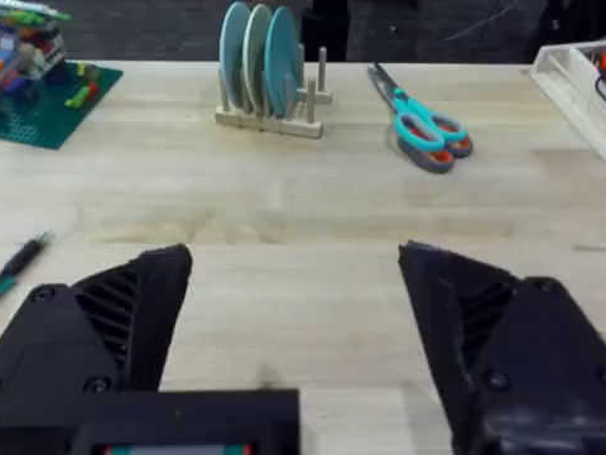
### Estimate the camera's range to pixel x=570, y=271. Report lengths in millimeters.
Approximately 431 millimeters.

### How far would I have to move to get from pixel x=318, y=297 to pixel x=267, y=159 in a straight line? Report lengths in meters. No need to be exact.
0.18 meters

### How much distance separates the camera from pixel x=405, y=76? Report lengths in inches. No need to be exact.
25 inches.

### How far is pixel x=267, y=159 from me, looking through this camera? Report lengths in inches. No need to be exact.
Looks like 20 inches.

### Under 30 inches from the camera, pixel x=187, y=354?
Yes.

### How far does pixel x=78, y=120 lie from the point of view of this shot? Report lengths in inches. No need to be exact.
21 inches.

